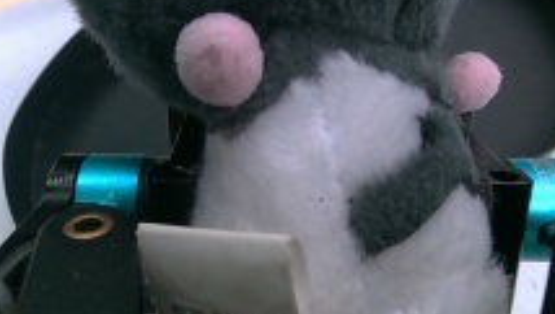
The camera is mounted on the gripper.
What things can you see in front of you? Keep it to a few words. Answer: A plush toy, a white tag, and black and blue gripper parts
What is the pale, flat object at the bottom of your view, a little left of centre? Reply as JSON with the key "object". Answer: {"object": "white tag"}
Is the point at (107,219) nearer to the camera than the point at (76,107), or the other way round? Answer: the point at (107,219)
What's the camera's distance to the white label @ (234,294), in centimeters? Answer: approximately 7.2 cm
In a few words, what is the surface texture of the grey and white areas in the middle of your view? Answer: Soft and furry
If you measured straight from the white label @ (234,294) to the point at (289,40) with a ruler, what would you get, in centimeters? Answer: approximately 3.3 cm
